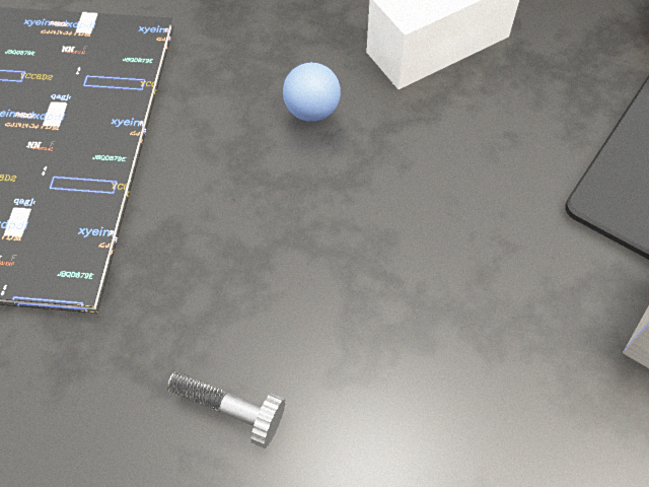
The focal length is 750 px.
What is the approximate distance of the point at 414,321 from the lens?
0.453 m

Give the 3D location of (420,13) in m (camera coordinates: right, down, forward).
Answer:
(0.065, -0.155, 0.506)

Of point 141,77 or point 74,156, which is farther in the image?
point 141,77

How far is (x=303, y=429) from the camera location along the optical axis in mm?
421

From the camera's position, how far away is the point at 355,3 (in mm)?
588

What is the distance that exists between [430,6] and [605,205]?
0.177 meters

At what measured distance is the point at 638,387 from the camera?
432 mm

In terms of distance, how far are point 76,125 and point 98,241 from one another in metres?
0.098

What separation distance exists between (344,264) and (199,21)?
0.240m

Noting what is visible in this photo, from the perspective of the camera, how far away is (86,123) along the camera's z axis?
51.8 cm

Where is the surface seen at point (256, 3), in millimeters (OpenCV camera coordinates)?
(-54, -189, 588)

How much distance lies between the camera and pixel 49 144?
1.670 feet

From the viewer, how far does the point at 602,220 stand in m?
0.478

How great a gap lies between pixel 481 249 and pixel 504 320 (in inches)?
1.97

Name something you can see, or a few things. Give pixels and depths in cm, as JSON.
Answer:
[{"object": "bolt", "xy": [233, 406], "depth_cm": 40.7}, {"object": "book", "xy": [22, 157], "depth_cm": 50.4}]

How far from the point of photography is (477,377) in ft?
1.428
